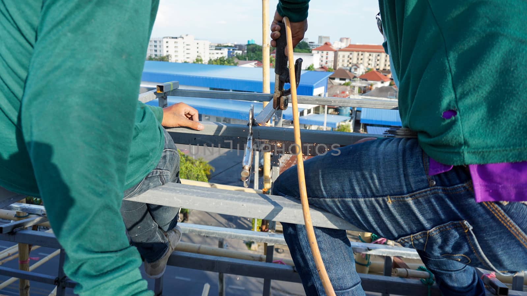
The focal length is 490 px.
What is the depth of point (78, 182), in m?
0.83
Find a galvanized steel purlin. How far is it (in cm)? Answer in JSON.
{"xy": [269, 97], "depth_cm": 187.9}
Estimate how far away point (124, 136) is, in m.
0.88
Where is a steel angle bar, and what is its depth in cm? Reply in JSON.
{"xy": [292, 274], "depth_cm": 167.0}
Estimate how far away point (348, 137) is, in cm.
151.9
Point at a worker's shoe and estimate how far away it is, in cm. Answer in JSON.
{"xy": [162, 262], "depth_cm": 154.1}
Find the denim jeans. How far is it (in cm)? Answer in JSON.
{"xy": [152, 215], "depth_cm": 143.5}
